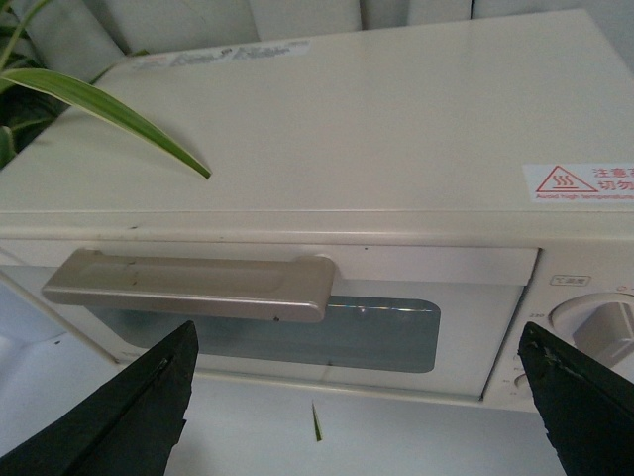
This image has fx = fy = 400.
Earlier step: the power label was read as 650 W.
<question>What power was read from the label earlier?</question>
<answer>650 W</answer>
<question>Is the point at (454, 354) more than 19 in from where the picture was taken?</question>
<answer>No</answer>
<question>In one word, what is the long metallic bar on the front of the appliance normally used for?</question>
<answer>Opening</answer>
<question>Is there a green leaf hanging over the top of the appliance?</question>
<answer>Yes, a long green leaf hangs over the top on the left.</answer>
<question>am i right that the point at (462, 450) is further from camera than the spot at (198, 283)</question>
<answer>Yes</answer>
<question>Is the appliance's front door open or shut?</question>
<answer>It is shut.</answer>
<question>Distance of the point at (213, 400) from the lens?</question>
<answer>13.0 in</answer>
